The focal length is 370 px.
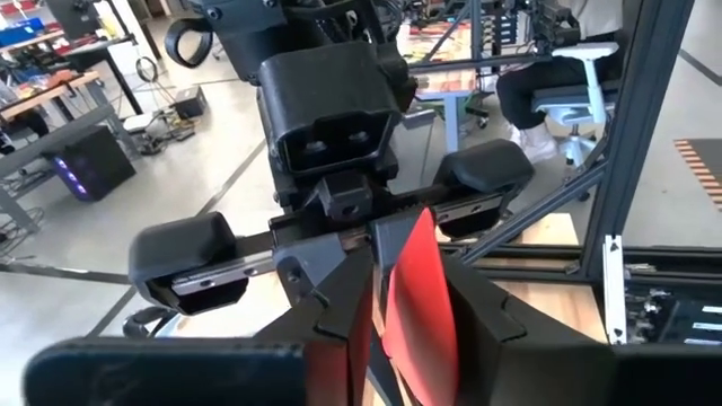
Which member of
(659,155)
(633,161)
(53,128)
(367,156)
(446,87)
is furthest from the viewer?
(53,128)

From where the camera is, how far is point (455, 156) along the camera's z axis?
0.180 m

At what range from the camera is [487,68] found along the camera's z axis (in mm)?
1522

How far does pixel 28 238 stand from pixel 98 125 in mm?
1081

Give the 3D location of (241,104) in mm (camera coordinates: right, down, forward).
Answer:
(-1495, -1263, 4489)

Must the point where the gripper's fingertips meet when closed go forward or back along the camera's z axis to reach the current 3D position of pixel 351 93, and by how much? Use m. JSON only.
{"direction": "forward", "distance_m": 0.031}

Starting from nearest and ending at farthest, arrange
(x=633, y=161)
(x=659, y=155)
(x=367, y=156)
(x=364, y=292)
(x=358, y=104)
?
1. (x=364, y=292)
2. (x=358, y=104)
3. (x=367, y=156)
4. (x=633, y=161)
5. (x=659, y=155)

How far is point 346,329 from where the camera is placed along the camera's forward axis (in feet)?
0.202

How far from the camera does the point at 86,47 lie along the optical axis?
3.499 metres

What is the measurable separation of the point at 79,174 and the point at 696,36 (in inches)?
220.91

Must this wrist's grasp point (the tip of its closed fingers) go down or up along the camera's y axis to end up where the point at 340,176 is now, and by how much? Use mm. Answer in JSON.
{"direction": "up", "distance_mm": 33}

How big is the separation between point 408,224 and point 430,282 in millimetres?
83

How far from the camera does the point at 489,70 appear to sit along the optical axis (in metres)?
1.536

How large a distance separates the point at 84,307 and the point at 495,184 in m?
2.619

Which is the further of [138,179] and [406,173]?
[138,179]

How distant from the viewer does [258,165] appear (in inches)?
121.72

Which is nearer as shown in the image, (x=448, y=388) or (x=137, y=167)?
(x=448, y=388)

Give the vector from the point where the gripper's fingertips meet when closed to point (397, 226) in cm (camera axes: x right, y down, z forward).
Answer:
(0.5, -1.1, 5.3)

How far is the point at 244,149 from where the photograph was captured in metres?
3.416

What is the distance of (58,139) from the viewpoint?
2967 millimetres

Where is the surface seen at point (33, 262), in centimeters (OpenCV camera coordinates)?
(-234.8, 39.4, 257.1)

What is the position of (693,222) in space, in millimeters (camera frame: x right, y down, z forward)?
(1549, 75, 1697)

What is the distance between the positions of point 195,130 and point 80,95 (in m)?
1.055

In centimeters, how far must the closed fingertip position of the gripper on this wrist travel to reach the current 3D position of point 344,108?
6.5

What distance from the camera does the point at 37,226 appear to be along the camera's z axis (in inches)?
117.13

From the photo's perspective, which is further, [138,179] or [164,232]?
[138,179]

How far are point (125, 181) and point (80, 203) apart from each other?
1.304 feet
